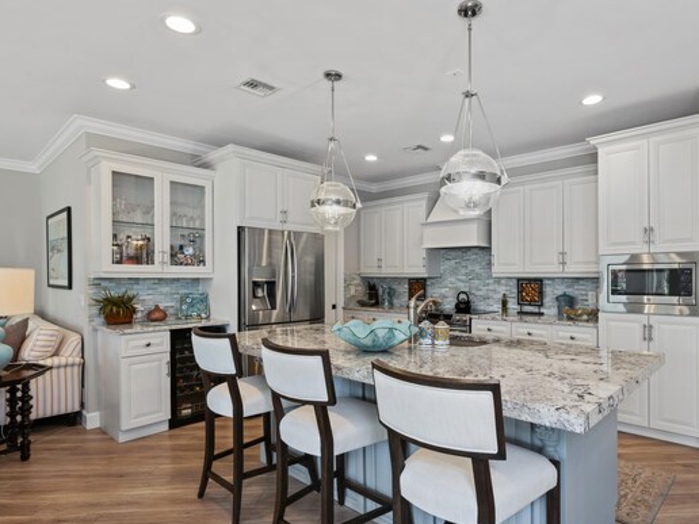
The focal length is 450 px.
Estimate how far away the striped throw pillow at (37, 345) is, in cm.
372.7
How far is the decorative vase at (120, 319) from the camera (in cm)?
381.0
